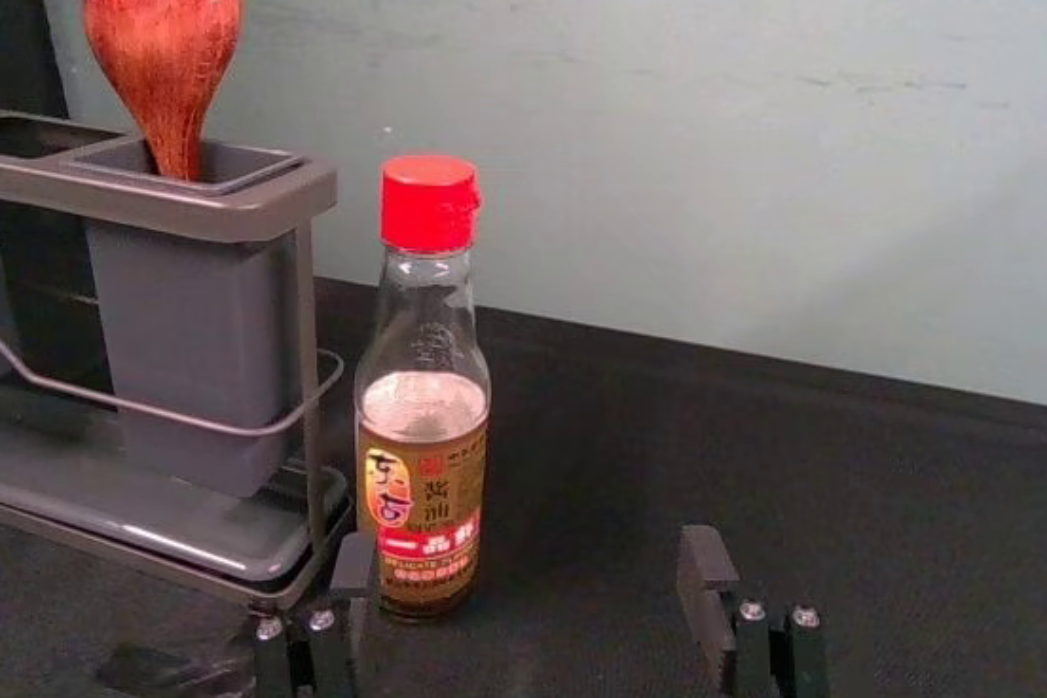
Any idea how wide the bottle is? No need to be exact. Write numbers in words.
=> Four centimetres
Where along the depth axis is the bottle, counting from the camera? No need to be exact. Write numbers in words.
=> Twenty-four centimetres
